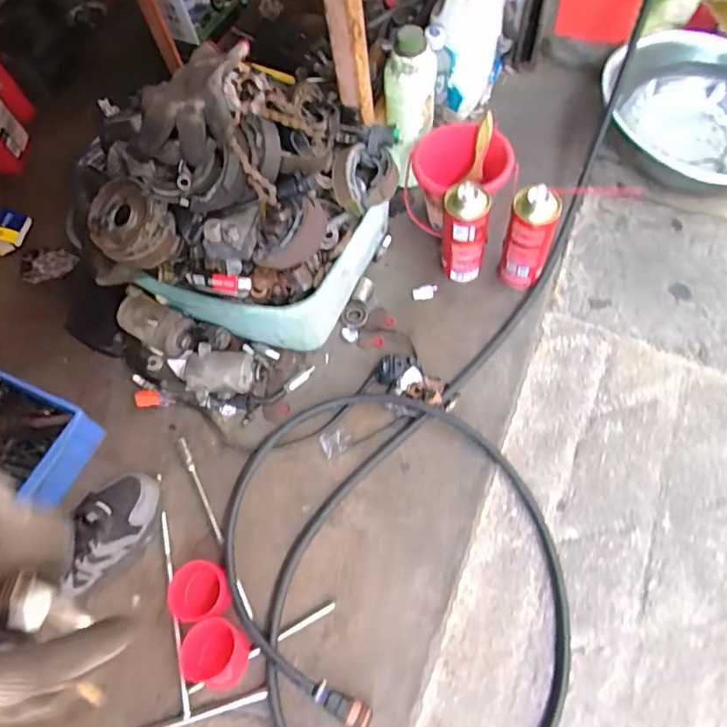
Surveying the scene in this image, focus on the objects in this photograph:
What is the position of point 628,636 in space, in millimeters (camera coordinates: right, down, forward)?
(328, 339, 690)

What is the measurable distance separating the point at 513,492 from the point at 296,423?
12.67 inches

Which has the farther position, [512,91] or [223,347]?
[512,91]

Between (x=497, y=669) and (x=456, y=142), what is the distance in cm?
77.5

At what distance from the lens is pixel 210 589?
689mm

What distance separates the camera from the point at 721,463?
0.788 meters

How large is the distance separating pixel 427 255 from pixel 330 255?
24.2cm

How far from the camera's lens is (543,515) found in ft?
2.465

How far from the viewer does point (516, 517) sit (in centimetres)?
74.7

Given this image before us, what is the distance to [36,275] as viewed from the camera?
1.005 metres

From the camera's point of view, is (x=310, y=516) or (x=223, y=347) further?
(x=223, y=347)

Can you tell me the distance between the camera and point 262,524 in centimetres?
76.0

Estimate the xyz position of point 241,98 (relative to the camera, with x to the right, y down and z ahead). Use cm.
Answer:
(-15.1, -32.8, 68.1)

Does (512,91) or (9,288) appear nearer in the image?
(9,288)

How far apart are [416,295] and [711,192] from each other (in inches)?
21.80

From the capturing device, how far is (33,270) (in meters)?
1.005

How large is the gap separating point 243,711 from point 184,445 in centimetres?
35.1

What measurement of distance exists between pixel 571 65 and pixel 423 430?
847mm

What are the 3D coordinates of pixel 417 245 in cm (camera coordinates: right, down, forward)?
(9.5, -20.6, 96.3)

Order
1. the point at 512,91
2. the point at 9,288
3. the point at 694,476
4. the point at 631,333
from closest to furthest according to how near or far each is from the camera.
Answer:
the point at 694,476 → the point at 631,333 → the point at 9,288 → the point at 512,91

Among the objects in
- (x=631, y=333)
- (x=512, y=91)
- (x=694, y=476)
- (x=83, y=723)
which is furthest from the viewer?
(x=512, y=91)

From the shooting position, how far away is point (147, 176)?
72.0 cm

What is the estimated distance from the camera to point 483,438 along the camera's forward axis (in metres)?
0.778
